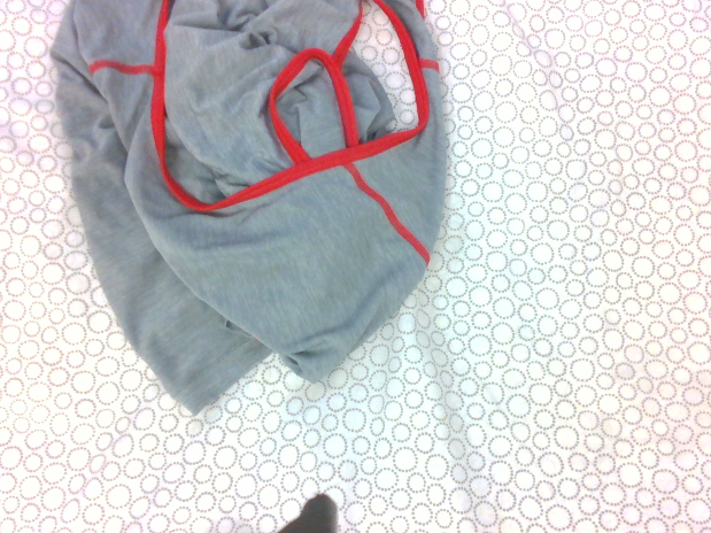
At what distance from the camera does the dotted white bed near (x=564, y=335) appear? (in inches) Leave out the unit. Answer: 16.6
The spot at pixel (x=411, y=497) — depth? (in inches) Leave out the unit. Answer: 16.4
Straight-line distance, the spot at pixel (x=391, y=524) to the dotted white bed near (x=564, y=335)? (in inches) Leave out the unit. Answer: 6.0
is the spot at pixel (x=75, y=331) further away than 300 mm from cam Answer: Yes
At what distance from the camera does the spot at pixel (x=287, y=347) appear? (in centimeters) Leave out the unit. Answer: 40.4
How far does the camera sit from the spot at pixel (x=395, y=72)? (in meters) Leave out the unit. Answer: 0.444
